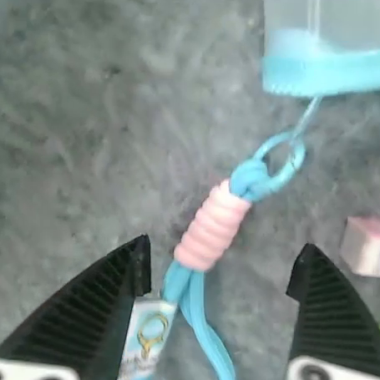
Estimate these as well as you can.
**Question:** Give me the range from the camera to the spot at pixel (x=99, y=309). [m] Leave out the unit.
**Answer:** 0.097

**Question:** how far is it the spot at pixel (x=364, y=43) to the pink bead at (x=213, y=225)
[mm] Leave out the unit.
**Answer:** 78

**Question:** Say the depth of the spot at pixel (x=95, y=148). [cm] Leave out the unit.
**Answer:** 13.3

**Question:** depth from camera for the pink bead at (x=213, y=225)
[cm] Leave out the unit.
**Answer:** 13.6

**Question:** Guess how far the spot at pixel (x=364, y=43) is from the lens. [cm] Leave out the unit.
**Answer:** 12.2

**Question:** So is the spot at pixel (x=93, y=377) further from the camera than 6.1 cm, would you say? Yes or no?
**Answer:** Yes

